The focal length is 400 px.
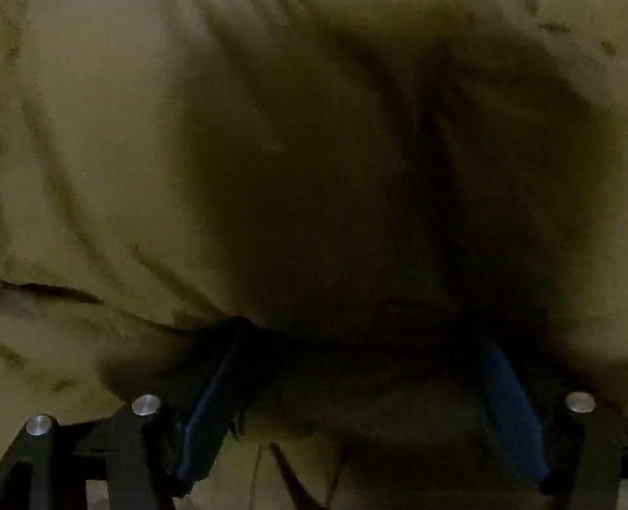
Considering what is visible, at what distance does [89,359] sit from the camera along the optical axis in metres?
0.110

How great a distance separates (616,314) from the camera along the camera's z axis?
0.083 meters

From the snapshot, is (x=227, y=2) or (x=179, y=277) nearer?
(x=227, y=2)

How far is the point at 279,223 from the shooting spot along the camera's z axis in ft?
0.289

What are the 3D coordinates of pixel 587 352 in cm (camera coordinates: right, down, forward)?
(7.2, 2.8, 8.8)

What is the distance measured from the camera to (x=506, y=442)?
0.078 meters

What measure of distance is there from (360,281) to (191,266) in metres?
0.040

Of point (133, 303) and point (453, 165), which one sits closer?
point (453, 165)

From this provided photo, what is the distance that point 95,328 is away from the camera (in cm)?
10.9

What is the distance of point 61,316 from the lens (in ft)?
0.358

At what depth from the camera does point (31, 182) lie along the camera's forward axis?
8.6 cm

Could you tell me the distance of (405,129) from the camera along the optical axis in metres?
0.081

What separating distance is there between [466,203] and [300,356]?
6.4 cm

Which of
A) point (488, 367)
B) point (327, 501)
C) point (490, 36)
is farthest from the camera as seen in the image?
point (327, 501)

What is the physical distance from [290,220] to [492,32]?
2.38 inches

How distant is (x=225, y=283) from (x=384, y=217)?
0.132 feet

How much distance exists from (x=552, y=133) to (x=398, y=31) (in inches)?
1.57

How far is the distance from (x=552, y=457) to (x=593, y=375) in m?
0.043

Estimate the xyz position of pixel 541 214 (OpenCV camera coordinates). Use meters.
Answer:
(0.050, -0.008, 0.079)

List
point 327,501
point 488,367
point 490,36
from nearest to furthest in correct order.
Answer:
point 490,36 < point 488,367 < point 327,501

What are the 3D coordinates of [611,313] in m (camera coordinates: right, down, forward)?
(0.077, 0.017, 0.083)

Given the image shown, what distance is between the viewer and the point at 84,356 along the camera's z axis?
0.359 feet

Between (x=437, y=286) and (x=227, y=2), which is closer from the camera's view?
(x=227, y=2)
